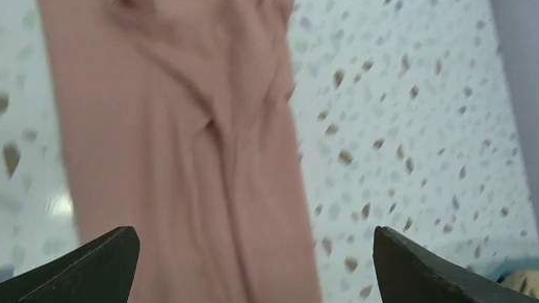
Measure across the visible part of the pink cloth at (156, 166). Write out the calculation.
Physical size ≈ 23.1 cm
Opposite edges: (69, 177), (296, 151)
Apparent size = √((296 - 69)² + (177 - 151)²) = 228 px
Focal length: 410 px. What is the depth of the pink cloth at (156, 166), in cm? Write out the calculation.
Depth = focal length · physical size / apparent size = 410 · 23.1 / 228 = 41.5 cm
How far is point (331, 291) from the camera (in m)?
0.45
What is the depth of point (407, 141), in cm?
55.9
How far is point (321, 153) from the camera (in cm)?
48.0
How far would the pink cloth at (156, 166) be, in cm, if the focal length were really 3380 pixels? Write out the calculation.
Depth = focal length · physical size / apparent size = 3380 · 23.1 / 228 = 342.4 cm
